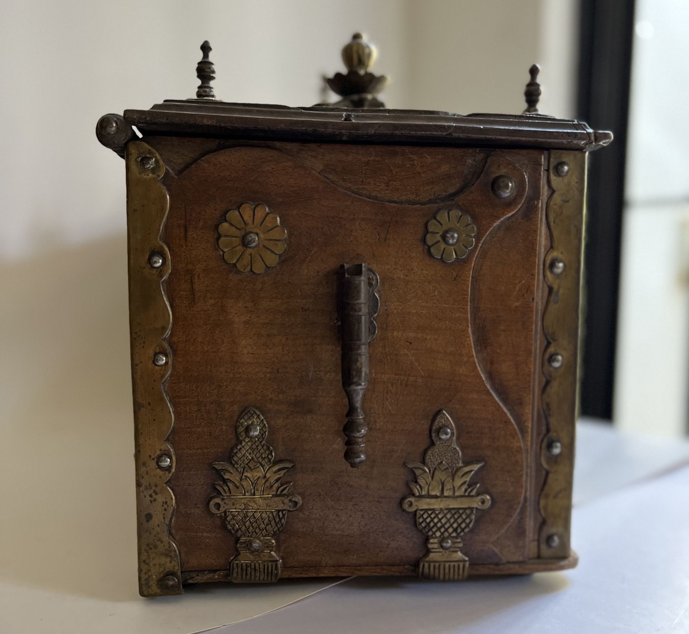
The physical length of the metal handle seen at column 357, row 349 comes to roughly 7 cm.
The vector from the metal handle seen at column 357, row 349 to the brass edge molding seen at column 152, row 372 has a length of 7 cm.
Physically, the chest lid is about 17 cm in length.
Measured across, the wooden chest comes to 18 cm.
